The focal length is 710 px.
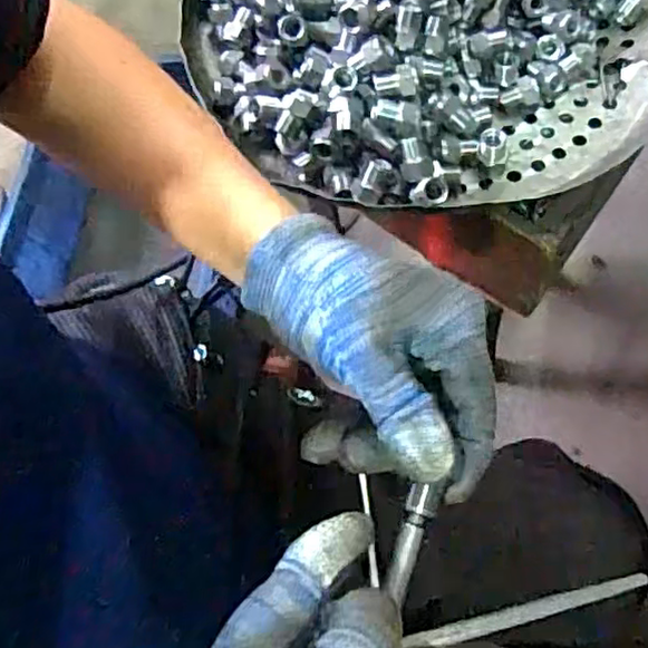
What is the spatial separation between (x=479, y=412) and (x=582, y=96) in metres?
0.322

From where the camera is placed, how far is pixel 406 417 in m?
0.273

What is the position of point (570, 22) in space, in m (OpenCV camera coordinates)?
(0.188, -0.229, 0.484)

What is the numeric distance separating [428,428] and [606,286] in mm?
852

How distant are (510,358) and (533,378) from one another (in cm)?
4.1

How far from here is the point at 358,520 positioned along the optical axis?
0.912 feet

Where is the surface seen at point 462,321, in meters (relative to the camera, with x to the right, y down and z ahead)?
(0.059, -0.003, 0.288)

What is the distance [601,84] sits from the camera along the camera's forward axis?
49.3cm

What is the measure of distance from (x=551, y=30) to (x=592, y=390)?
0.583 meters

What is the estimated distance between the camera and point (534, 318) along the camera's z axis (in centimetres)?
99.2

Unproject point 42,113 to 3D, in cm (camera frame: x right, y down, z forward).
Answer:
(-12.5, -10.0, 33.5)

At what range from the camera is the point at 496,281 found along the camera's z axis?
0.534 metres

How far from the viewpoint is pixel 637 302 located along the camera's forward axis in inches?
38.33

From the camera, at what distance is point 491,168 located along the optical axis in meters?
0.483

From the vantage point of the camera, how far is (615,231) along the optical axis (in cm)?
101.7

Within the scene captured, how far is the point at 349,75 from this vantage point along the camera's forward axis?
45.0 cm
